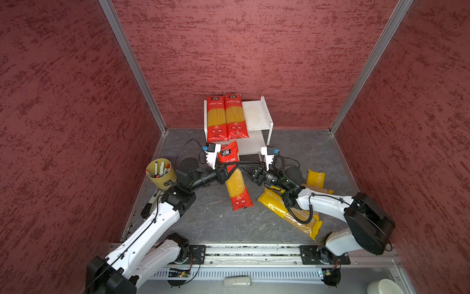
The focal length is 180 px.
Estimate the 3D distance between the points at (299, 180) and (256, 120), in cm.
33.7
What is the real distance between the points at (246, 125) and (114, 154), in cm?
60.3
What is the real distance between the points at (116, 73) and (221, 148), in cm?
61.5
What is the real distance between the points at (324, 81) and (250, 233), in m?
0.89
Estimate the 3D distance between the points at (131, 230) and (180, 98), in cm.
74.2
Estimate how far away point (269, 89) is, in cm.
101.5
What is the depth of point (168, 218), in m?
0.49
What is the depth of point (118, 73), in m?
0.81
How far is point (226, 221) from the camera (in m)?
0.84
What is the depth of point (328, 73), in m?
0.95
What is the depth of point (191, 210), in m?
0.88
